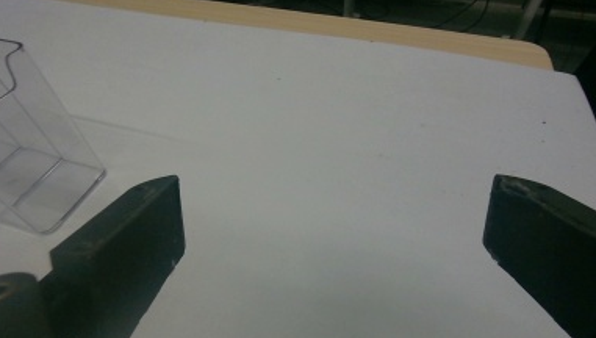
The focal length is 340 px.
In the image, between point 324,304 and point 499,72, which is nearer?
point 324,304

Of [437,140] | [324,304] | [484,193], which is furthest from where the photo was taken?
[437,140]

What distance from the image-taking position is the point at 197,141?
0.889ft

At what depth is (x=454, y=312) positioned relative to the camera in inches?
7.12

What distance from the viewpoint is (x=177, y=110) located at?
29.7cm

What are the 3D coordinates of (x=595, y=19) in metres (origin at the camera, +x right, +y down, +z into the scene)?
(1.399, -0.704, 1.576)

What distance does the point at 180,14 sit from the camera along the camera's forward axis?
18.10 inches

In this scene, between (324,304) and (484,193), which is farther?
(484,193)

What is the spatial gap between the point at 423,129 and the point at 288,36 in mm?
187

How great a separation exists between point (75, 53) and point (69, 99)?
0.085m

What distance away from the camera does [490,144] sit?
0.852 feet

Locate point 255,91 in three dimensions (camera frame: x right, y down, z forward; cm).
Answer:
(-3.9, -7.1, 31.1)

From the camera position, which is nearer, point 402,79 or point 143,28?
point 402,79

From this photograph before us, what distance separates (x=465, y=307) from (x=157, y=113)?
0.889 feet

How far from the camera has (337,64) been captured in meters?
0.334

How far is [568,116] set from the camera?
0.915 ft

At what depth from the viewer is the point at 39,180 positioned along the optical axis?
24.7 centimetres

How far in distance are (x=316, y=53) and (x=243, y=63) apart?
2.98 inches

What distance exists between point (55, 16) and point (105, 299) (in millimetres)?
505

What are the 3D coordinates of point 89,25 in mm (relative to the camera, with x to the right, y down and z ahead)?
(-251, -173, 409)

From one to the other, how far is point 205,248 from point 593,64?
1.218 m

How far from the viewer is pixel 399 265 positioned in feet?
0.653

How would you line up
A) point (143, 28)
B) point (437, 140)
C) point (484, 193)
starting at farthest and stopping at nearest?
1. point (143, 28)
2. point (437, 140)
3. point (484, 193)
